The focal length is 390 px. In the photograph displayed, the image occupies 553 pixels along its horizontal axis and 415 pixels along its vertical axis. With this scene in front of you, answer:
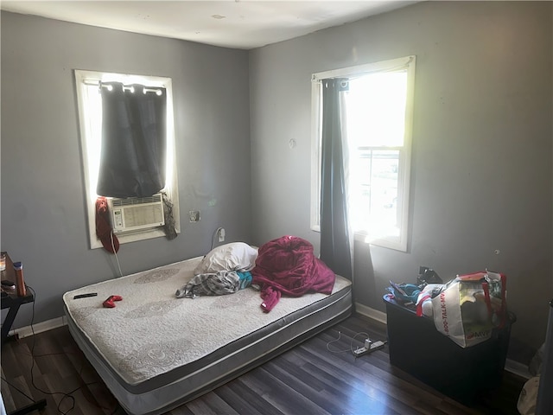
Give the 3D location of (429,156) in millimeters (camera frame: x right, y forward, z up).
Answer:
(1073, 2715, 362)

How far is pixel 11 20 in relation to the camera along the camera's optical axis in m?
2.72

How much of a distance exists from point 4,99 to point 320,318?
2793 mm

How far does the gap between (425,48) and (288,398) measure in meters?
2.43

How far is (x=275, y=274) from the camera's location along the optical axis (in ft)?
10.4

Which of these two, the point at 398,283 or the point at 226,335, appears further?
the point at 398,283

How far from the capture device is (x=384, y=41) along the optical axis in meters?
2.85

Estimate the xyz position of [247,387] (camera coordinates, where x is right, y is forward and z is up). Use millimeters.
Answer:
(-178, 2371, -1107)

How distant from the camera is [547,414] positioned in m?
1.67

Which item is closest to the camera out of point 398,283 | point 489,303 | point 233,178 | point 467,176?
point 489,303

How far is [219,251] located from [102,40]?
6.42ft

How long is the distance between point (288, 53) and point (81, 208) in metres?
2.29

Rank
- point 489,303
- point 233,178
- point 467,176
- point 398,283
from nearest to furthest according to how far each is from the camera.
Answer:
point 489,303
point 467,176
point 398,283
point 233,178

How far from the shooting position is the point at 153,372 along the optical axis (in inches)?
81.8

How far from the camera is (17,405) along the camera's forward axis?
221 cm

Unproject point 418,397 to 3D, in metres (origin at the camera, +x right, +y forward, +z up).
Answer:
(0.84, 2.28, -1.12)

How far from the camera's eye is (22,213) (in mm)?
2904

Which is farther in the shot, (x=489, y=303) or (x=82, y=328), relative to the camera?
(x=82, y=328)

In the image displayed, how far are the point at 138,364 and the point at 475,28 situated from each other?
281 cm

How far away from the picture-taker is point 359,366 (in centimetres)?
257

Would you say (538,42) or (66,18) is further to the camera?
(66,18)

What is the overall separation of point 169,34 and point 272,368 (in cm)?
282

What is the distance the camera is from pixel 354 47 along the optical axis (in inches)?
120
